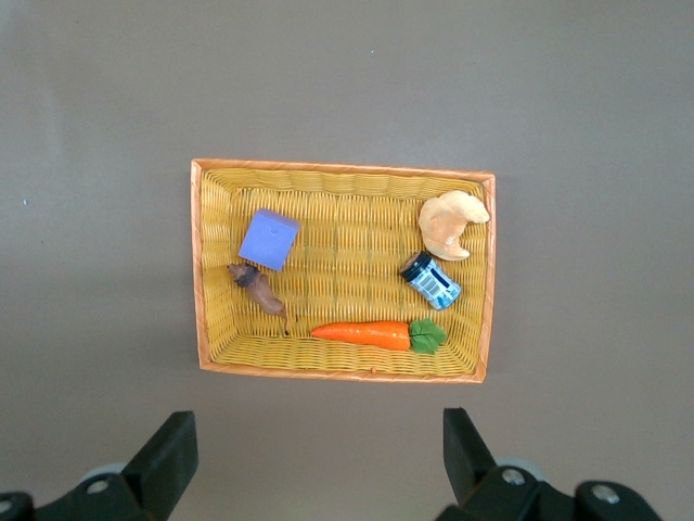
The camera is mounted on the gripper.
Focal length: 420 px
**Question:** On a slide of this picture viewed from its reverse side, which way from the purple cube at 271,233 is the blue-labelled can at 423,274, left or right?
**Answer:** Left.

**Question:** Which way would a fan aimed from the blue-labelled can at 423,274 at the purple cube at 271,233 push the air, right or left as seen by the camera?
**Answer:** Left.

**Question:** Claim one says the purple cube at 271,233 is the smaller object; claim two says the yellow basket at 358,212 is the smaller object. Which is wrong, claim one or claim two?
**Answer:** Claim two.

